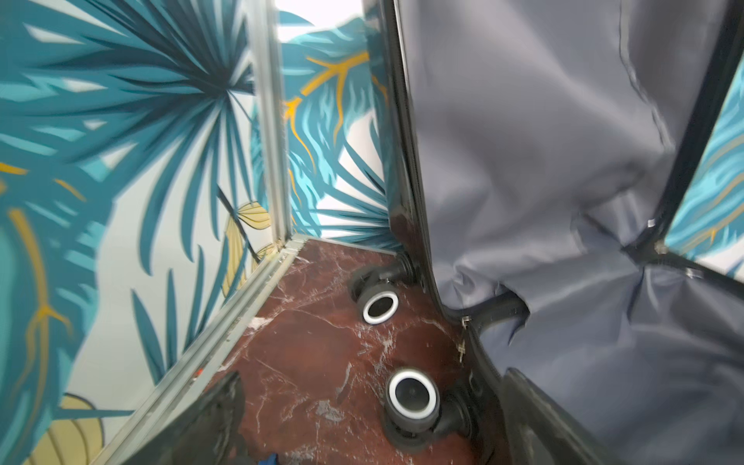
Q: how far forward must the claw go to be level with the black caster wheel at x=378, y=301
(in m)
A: 0.177 m.
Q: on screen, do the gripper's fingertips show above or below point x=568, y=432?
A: Above.
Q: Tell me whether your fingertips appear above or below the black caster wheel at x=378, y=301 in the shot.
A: Below.
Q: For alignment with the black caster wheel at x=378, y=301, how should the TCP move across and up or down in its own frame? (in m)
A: Right: 0.009 m and down: 0.120 m.
